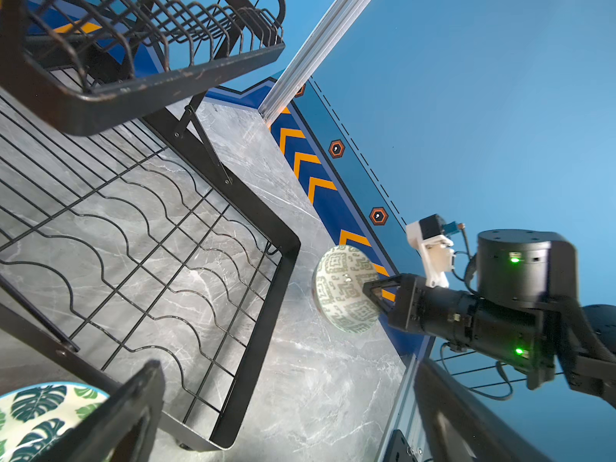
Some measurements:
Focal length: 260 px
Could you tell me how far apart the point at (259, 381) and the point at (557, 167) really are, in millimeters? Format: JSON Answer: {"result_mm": 603}
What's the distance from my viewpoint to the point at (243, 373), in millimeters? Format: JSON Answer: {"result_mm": 319}
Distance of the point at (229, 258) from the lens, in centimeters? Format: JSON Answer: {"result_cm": 39.9}
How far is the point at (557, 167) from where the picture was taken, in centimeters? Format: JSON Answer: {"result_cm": 48.5}
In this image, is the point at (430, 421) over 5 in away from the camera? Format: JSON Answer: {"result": false}
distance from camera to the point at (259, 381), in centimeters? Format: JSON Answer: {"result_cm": 34.6}
